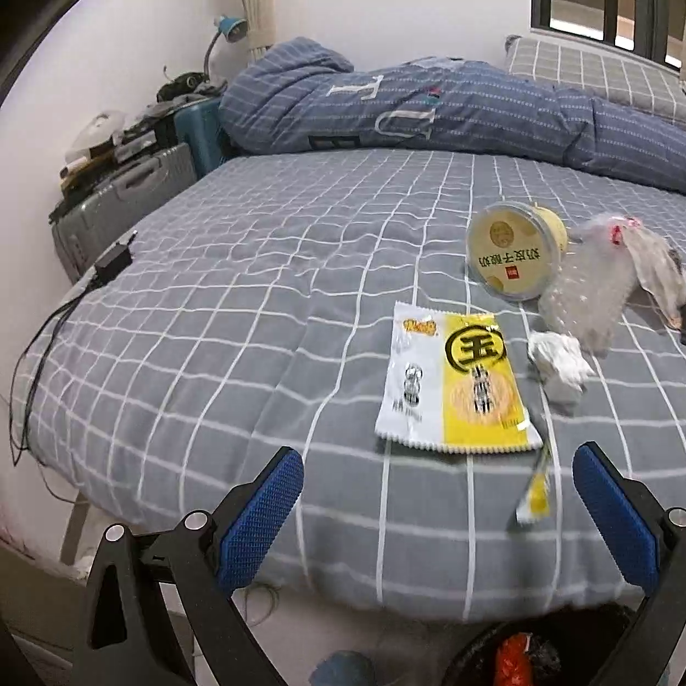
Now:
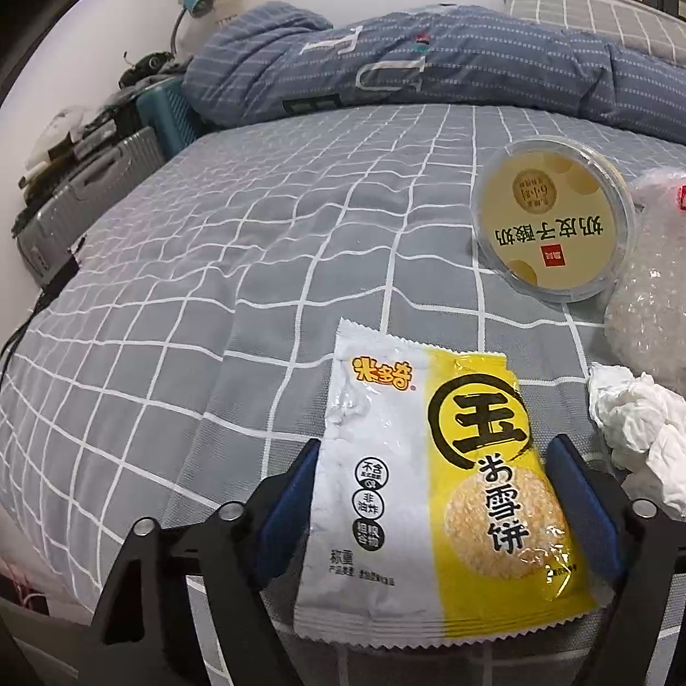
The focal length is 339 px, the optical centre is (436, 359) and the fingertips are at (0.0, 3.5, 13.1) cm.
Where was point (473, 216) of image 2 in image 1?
[466, 248]
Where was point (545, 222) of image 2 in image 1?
[507, 252]
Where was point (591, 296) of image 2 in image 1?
[535, 296]
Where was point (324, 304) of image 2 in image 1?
[374, 295]
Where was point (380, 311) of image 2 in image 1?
[411, 300]
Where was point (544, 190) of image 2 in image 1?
[507, 234]
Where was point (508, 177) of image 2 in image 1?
[487, 225]
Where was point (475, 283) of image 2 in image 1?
[465, 289]
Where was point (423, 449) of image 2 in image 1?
[441, 363]
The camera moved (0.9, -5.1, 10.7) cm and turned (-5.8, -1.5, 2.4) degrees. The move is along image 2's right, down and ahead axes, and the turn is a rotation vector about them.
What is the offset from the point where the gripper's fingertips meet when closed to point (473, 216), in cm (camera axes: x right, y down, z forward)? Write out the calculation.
Match in image 1: (466, 248)
Lens distortion: small
Without the rotation = (466, 248) rotated by (5.8, 1.5, -2.4) degrees = (471, 207)
Parallax in y = 207 − 216 = -9 px, too small to triangulate
Estimated depth ≈ 18.4 cm
Right of the camera ≈ 2.2 cm
Down from the camera ≈ -8.3 cm
Offset = (right, down, depth) − fingertips = (2.2, -8.3, 18.4) − (0.0, 3.5, 13.1) = (2.2, -11.8, 5.3) cm
Would the fingertips close on that exact spot? no
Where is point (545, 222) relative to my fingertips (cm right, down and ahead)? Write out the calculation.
Match in image 1: (507, 252)
Lens distortion: too large to triangulate
Estimated depth ≈ 14.9 cm
Right of the camera ≈ 5.3 cm
Down from the camera ≈ -6.7 cm
Offset = (right, down, depth) − fingertips = (5.3, -6.7, 14.9) − (0.0, 3.5, 13.1) = (5.3, -10.2, 1.8) cm
Would the fingertips close on that exact spot? no
